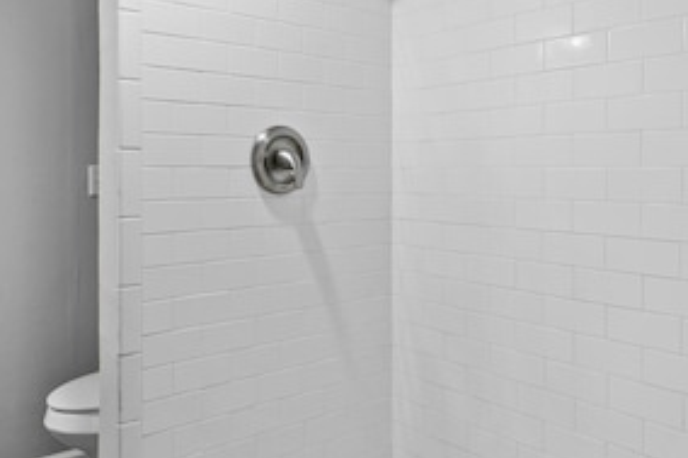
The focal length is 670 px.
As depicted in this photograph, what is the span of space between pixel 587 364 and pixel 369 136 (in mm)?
893

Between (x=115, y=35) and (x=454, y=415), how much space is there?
1.43 meters

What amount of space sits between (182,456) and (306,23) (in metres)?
1.23

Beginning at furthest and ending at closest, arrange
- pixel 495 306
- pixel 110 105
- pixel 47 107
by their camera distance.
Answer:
pixel 47 107
pixel 495 306
pixel 110 105

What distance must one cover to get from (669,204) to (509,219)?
421mm

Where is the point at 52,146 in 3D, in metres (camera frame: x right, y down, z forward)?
(-1.13, -0.32, 2.48)

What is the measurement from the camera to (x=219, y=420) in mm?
1812

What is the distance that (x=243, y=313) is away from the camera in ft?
6.01

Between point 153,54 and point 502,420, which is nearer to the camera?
point 153,54

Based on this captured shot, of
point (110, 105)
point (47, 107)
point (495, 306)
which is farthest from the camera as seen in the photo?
point (47, 107)

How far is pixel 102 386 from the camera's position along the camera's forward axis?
66.4 inches

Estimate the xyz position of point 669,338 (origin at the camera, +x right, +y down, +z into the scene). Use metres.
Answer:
(0.72, 0.23, 1.57)

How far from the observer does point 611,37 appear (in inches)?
62.9

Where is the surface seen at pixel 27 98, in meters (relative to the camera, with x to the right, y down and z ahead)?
(-1.20, -0.50, 2.41)

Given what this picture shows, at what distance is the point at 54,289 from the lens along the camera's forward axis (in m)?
2.53

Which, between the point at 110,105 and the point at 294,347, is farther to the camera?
the point at 294,347

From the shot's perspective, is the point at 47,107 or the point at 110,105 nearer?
the point at 110,105

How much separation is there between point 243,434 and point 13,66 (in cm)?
158

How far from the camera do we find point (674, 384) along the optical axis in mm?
1575

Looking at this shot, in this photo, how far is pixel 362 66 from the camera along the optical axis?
6.77 feet

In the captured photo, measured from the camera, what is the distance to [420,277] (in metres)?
2.11

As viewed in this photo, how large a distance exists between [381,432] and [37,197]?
151 cm

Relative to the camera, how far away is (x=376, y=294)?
2157mm
